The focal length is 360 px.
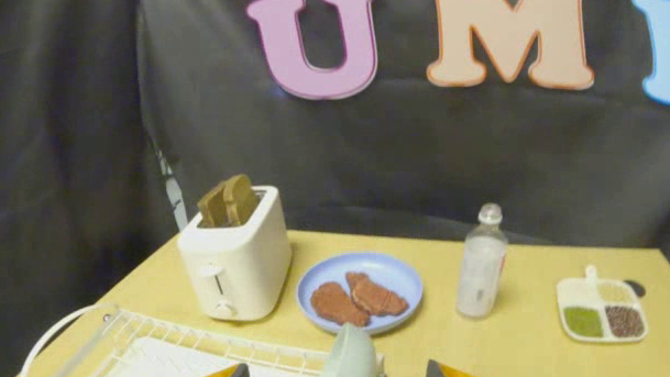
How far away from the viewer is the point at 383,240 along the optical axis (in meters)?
0.73

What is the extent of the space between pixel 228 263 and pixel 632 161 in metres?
0.82

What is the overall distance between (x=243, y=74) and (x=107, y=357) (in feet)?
2.44

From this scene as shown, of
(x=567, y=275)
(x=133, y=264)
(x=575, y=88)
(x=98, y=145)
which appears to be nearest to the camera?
(x=567, y=275)

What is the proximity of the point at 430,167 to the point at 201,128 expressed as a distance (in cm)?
59.9

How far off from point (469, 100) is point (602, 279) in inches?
19.09

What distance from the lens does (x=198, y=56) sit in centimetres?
81.8

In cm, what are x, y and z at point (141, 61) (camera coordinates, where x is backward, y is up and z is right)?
(-79.6, 40.0, -50.5)

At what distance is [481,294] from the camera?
0.46m

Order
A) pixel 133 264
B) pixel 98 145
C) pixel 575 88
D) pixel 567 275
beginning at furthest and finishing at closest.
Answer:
pixel 133 264
pixel 98 145
pixel 575 88
pixel 567 275

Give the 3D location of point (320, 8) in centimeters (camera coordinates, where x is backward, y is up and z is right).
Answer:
(-70.9, 46.4, -3.5)

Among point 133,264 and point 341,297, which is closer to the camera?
point 341,297

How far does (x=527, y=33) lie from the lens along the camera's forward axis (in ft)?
1.97

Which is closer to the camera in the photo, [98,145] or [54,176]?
[54,176]

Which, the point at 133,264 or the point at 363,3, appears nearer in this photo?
the point at 363,3

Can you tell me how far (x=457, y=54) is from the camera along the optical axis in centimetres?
67.1

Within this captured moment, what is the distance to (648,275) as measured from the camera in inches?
18.94

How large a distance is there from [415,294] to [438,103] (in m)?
0.46

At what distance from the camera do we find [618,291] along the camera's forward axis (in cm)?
44.9

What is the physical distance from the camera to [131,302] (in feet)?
1.91

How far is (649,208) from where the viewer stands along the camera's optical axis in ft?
1.90

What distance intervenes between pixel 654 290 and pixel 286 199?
894mm

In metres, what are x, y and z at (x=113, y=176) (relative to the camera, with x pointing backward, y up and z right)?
(-0.766, 0.051, -0.540)
